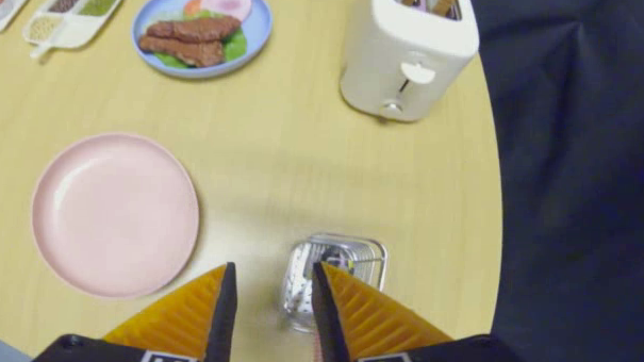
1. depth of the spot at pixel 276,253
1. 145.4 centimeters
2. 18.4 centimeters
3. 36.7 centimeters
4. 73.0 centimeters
3
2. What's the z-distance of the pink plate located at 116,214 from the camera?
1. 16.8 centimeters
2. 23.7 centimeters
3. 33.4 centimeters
3
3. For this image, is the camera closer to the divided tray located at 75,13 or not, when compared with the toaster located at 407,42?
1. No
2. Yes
1
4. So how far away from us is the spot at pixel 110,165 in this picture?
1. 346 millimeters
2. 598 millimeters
1
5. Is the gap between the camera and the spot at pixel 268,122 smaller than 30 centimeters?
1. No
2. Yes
1
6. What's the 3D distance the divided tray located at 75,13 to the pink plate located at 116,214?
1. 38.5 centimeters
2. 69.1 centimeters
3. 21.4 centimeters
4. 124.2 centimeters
1
